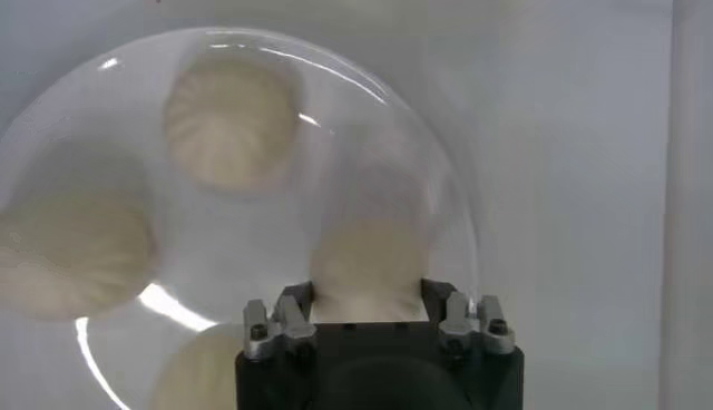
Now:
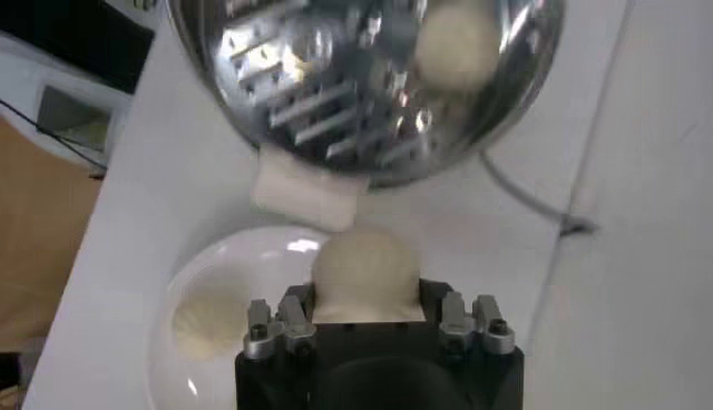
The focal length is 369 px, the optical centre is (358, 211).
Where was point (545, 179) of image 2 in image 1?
out of view
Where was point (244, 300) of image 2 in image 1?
[151, 194]
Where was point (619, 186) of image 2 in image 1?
out of view
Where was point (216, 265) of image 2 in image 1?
[74, 135]
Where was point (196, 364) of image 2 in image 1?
[92, 333]
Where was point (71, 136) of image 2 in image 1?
out of view
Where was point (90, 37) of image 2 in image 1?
out of view
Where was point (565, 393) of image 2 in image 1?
out of view
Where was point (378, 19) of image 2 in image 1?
out of view
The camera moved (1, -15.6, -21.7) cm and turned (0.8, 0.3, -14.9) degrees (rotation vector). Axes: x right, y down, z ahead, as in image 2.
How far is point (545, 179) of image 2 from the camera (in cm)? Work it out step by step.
Match in image 1: out of view, so can't triangulate
Depth ≈ 51.6 cm
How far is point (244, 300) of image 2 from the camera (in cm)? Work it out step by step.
Match in image 1: (151, 194)
Lens distortion: small
Corrected for the turn = (151, 194) rotated by (-0.8, -0.3, 14.9) degrees = (159, 146)
Disparity in y = 146 - 300 = -154 px
Pixels from centre = 146 - 211 = -65 px
Depth = (focal length * move down - pixels from centre * move ahead) / disparity = (369 * (-15.6) - (-65) * (-21.7)) / (-154) = (-5756.4 - 1410.5) / (-154) = -7166.9 / (-154) = 46.5 cm
